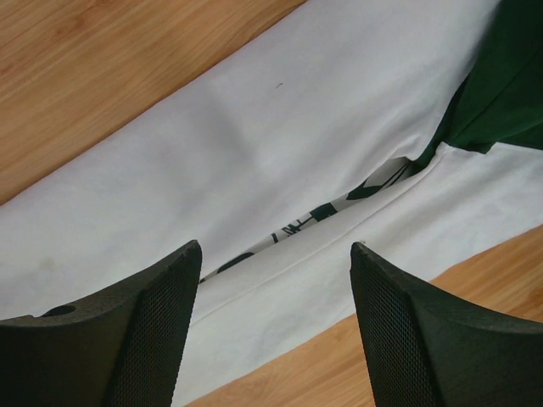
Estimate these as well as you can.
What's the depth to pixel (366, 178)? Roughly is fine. The estimated depth of pixel (366, 178) from the camera is 0.23 m.
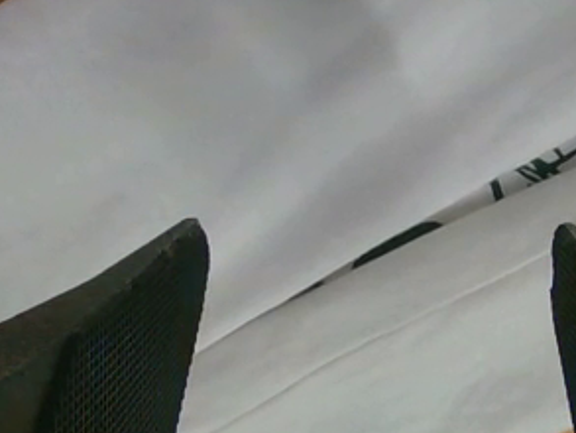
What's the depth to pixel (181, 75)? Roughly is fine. The estimated depth of pixel (181, 75) from the camera is 0.19 m.
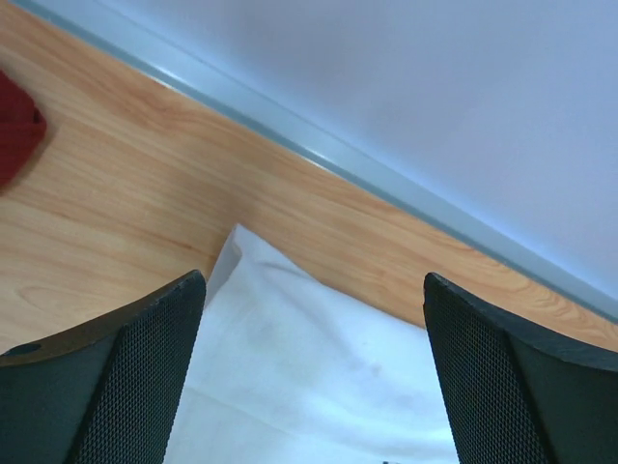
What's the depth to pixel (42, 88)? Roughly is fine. The estimated depth of pixel (42, 88) from the camera is 0.21 m.
